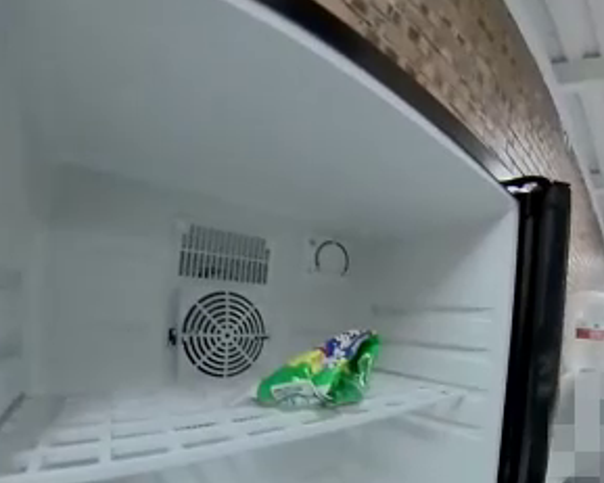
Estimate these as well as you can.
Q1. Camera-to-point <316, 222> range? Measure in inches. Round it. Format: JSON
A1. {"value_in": 15}

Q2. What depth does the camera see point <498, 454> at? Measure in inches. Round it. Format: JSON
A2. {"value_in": 8}

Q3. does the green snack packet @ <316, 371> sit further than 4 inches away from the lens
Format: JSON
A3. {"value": true}

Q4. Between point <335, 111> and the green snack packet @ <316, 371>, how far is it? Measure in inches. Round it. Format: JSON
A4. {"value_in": 6}

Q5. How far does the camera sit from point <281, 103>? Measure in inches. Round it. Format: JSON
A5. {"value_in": 8}

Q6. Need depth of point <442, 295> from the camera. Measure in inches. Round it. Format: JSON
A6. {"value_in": 12}

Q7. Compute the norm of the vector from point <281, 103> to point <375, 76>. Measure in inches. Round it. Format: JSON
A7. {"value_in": 2}

